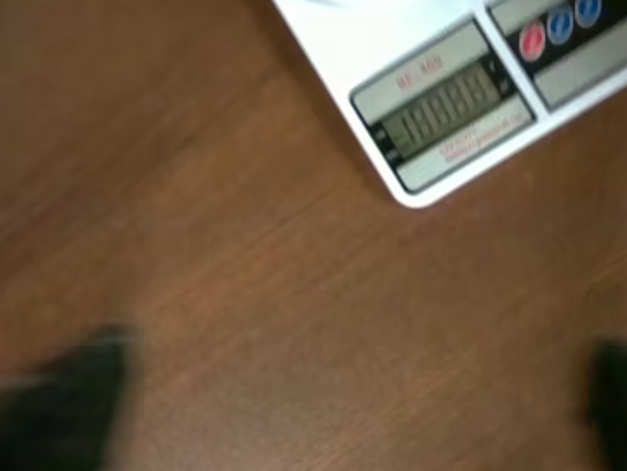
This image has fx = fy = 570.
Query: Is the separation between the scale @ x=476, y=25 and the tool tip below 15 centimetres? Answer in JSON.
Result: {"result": false}
